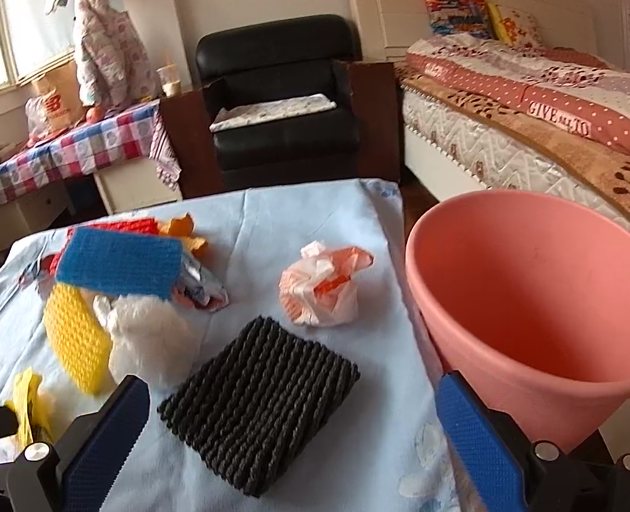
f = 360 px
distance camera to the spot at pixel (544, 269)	316 mm
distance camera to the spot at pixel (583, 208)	266 mm
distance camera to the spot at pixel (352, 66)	1212 mm
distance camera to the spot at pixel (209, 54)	1587 mm
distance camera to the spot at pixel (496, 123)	716 mm
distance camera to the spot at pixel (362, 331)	232 mm
